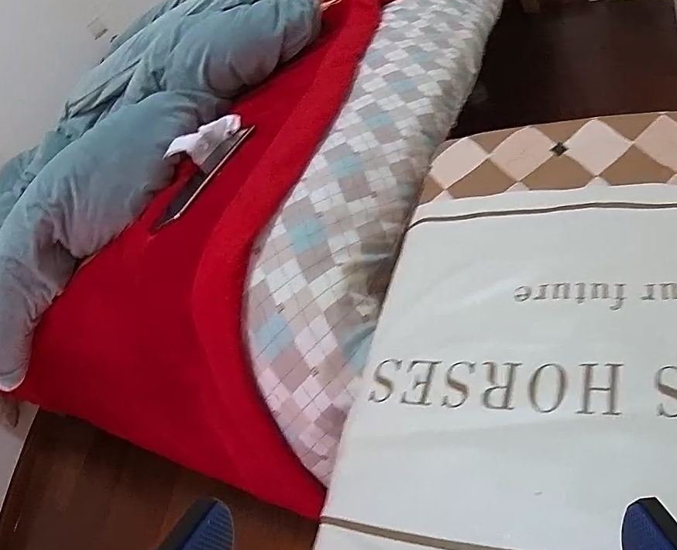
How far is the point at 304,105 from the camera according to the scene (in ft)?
1.74

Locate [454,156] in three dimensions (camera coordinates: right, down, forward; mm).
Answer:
(98, -107, 406)

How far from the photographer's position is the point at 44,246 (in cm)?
54.1

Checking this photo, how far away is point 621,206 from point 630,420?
0.16 metres

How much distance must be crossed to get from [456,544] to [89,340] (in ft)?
1.54

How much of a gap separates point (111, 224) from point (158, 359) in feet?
0.75

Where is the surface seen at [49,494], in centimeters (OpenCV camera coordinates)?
(-97.3, 63.3, 121.4)

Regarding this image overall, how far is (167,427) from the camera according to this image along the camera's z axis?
538 millimetres

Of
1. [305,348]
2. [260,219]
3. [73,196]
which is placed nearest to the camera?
[305,348]

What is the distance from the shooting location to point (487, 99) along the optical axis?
138.1 centimetres

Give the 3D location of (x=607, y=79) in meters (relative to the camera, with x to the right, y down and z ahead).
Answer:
(0.769, -0.636, 1.194)

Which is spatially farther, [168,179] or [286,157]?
[168,179]

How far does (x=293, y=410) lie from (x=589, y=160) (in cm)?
30.6

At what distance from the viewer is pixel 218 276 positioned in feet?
1.22

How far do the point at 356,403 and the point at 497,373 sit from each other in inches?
3.45

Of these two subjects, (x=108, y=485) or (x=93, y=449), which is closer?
(x=108, y=485)

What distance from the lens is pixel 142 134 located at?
1.906ft

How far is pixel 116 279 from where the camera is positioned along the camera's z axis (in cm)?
48.9

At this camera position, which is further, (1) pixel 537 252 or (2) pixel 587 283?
(1) pixel 537 252

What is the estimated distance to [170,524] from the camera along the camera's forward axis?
88.9cm

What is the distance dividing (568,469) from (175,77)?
773mm

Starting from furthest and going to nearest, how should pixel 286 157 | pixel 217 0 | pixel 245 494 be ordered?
pixel 245 494 → pixel 217 0 → pixel 286 157

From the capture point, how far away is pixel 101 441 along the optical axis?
1.21 m
